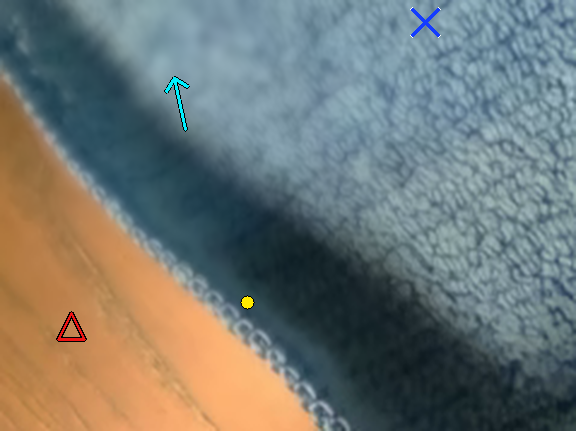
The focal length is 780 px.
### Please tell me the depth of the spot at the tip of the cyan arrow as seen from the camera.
12.0cm

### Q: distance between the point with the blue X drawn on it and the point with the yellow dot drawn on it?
5.2cm

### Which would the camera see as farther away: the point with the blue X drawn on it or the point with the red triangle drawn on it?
the point with the red triangle drawn on it

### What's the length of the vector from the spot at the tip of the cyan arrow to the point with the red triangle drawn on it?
6.1cm

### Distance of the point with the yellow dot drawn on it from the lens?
12.3cm

